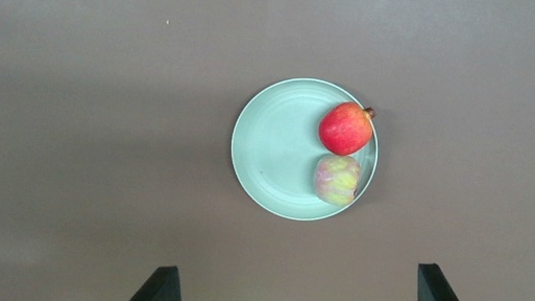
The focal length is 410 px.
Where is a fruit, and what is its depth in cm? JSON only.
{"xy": [345, 129], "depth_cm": 54.8}
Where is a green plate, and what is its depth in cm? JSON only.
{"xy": [277, 149], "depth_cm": 63.6}
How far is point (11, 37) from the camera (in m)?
0.611
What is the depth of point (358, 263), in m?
0.682
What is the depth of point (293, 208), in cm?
64.4
